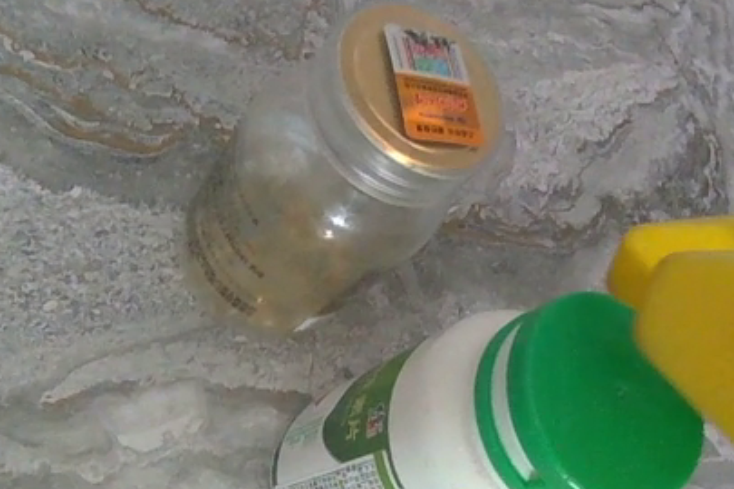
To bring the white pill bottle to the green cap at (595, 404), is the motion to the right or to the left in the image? right
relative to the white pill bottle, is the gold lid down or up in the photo up
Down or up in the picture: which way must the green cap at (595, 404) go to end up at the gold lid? up
